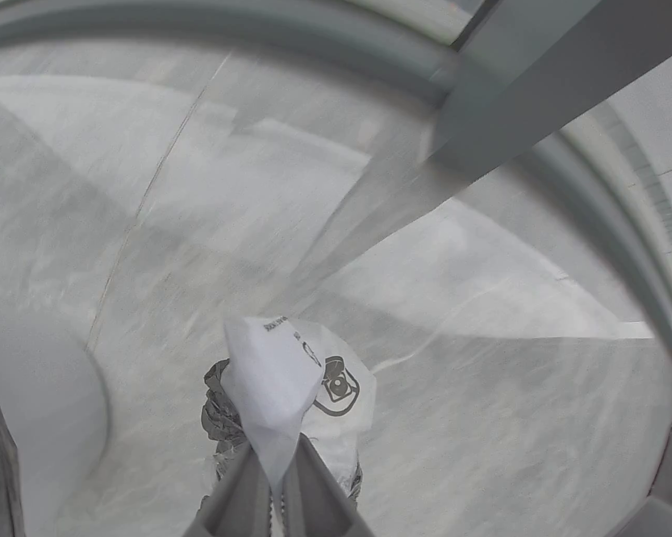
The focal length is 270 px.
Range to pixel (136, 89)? 21.8 centimetres
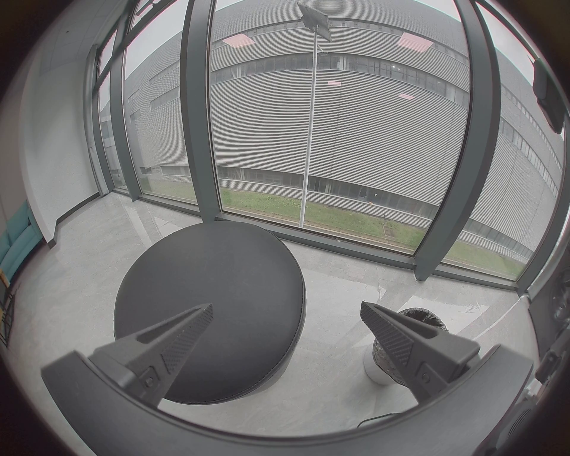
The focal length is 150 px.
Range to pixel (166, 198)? 129.1 centimetres
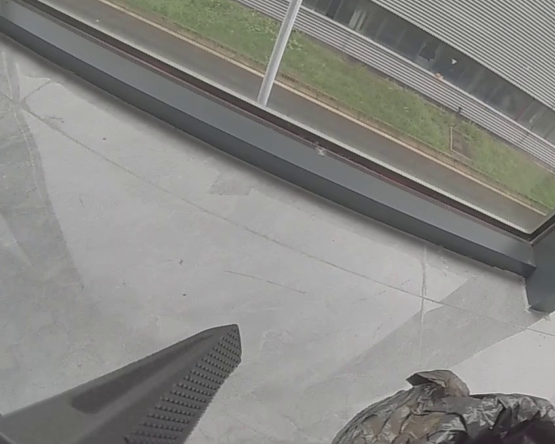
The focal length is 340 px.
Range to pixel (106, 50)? 58.3 centimetres
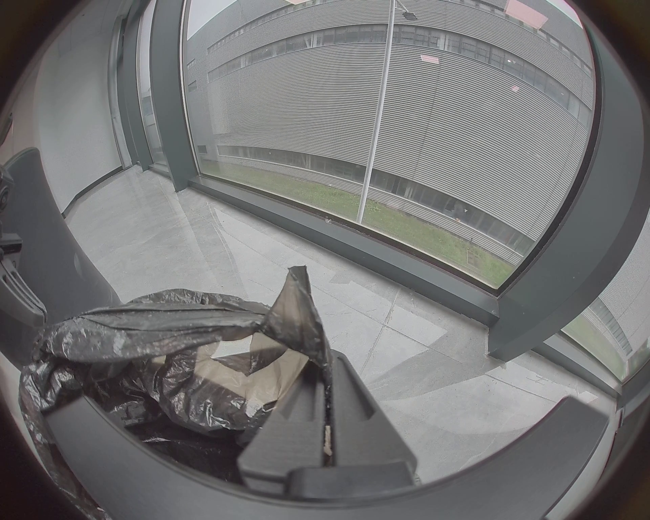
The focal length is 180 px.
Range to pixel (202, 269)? 39.6 centimetres
